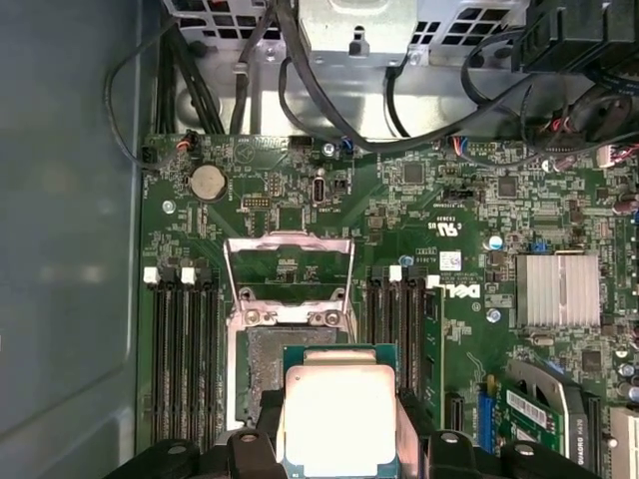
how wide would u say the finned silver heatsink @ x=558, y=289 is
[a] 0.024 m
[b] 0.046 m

[b] 0.046 m

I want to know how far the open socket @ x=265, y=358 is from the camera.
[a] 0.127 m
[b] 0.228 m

[b] 0.228 m

